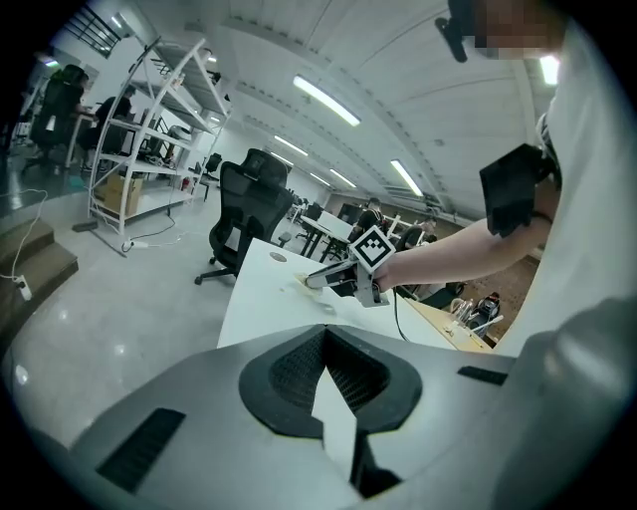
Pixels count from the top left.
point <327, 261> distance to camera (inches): 141
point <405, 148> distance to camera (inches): 85
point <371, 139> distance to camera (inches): 108
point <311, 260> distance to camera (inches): 23
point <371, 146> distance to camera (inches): 118
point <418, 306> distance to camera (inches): 32
